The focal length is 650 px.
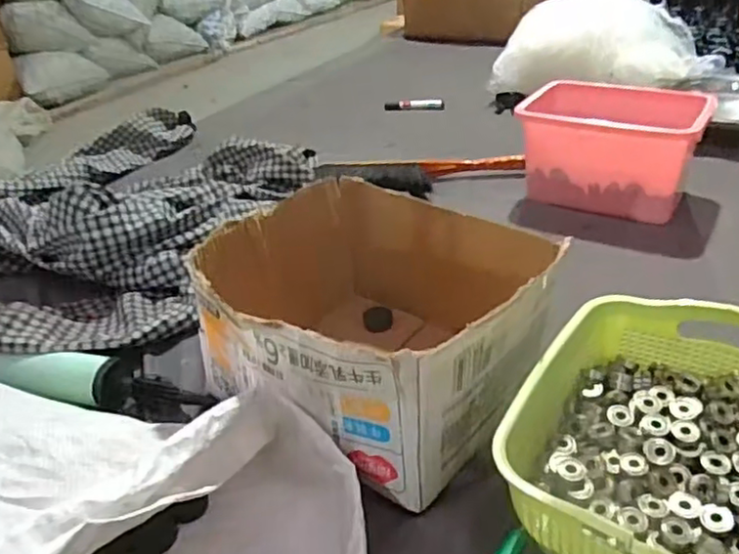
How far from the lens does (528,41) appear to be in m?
1.412

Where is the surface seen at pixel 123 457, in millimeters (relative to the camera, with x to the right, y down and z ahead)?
(-191, 141, 519)

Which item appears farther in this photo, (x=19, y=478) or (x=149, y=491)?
(x=19, y=478)

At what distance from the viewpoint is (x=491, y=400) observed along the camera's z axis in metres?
0.556

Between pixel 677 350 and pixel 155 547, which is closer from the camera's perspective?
pixel 155 547

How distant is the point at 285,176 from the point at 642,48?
86.2cm

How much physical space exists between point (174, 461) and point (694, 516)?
0.374 meters

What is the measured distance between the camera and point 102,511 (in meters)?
0.415

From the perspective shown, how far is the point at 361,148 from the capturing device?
4.293 ft

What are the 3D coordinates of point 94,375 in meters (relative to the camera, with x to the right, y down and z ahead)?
(-0.270, 0.097, 0.657)

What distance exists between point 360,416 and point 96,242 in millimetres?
487

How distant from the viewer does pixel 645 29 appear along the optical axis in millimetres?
1379

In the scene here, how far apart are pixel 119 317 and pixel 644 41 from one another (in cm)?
120.1

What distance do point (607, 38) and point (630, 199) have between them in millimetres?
593

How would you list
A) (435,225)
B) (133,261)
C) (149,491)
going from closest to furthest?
(149,491)
(435,225)
(133,261)

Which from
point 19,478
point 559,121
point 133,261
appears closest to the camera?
point 19,478

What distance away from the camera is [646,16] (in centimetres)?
140.6

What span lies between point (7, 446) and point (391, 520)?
0.299 m

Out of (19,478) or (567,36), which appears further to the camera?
(567,36)

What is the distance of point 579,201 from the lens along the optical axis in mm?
969

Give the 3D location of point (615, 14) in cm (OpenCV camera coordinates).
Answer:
(53.2, -56.9, 136.6)

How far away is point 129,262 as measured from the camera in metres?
0.830

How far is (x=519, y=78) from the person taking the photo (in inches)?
56.09
